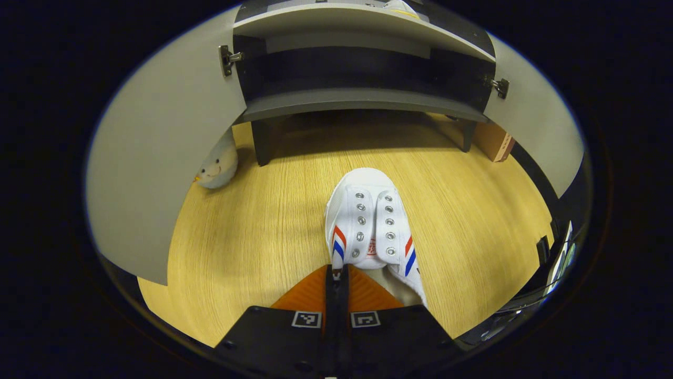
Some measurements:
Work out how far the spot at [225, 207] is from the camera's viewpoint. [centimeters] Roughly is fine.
24 centimeters.
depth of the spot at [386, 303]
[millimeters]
76 millimeters.
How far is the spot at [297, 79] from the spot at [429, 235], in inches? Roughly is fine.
17 inches.
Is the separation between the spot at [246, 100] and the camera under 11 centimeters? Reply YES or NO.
NO.
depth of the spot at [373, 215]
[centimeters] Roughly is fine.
15 centimeters.
